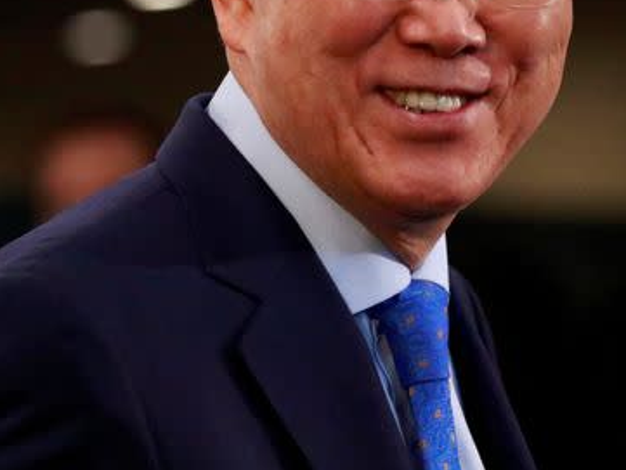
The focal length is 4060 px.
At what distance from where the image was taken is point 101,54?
45.1ft

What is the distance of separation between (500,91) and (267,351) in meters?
0.32

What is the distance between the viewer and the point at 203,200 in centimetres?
264

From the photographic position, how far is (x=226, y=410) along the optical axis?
240cm

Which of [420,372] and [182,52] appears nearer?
[420,372]

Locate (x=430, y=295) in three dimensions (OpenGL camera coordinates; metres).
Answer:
(0.08, -0.04, -2.72)

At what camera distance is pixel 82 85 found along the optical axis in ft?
45.3

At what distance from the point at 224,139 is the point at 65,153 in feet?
12.6

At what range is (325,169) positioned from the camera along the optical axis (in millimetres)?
2654

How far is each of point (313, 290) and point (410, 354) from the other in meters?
0.10

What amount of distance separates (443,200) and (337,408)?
0.20m

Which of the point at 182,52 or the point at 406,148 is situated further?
the point at 182,52

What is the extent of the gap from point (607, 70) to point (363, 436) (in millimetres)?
11249

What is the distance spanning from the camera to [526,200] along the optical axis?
12.7 meters

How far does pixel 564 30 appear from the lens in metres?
2.80

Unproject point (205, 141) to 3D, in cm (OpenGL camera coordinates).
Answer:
(-7, 6, -271)

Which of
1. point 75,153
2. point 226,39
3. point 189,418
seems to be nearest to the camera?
point 189,418

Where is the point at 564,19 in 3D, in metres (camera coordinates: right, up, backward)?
(0.17, 0.15, -2.80)

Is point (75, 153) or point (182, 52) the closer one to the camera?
point (75, 153)

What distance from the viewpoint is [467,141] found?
2.66 metres

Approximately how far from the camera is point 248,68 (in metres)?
2.75

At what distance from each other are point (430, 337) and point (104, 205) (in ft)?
0.82

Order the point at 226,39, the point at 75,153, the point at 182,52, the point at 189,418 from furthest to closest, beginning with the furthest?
the point at 182,52 > the point at 75,153 > the point at 226,39 > the point at 189,418
